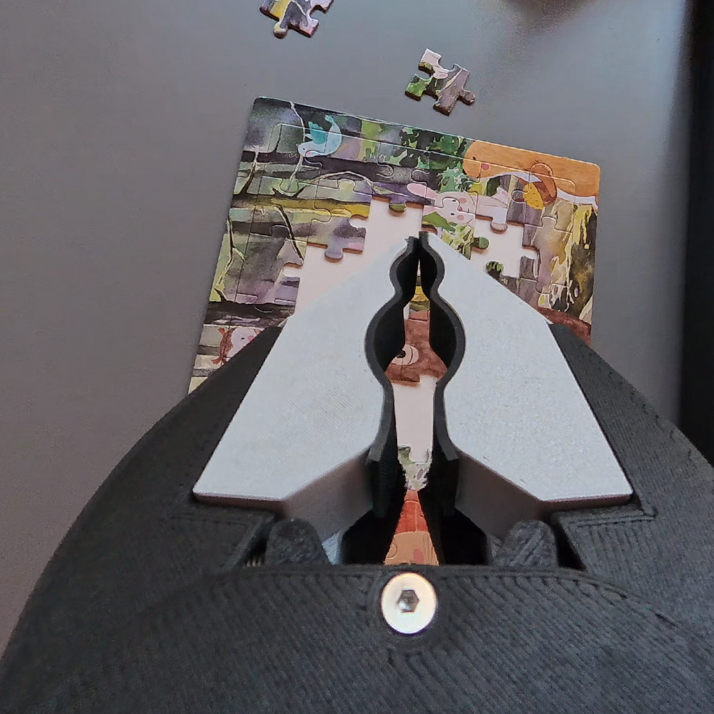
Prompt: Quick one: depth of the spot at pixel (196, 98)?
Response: 10 inches

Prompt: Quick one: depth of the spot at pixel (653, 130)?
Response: 10 inches

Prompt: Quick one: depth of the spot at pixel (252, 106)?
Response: 10 inches

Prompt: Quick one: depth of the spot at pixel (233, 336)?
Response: 10 inches

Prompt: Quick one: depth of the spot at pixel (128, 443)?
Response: 10 inches

